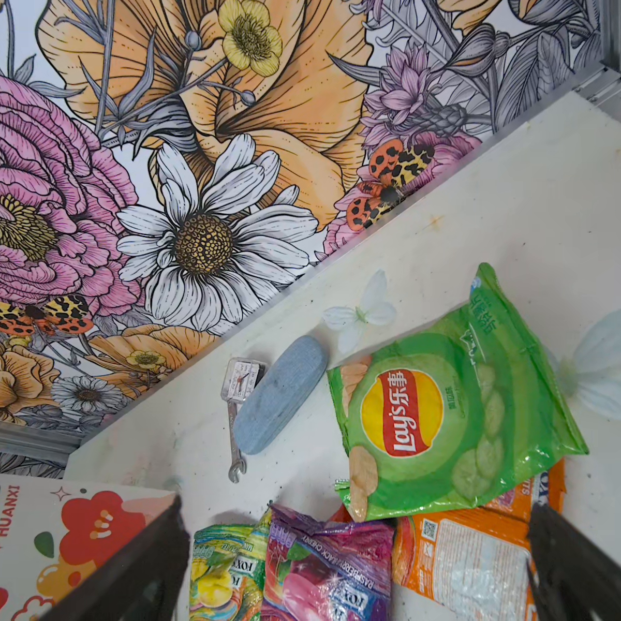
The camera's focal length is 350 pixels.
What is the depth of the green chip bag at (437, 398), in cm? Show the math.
Physical size: about 16.2 cm
Edge pixels: (406, 336), (489, 501)
Apparent size = sqrt((489 - 406)^2 + (501 - 336)^2) = 185 px
Distance from the camera = focal length * physical size / apparent size = 350 * 16.2 / 185 = 30.6 cm
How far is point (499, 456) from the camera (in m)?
0.24
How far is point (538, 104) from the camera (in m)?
0.45
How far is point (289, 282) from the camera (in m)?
0.59
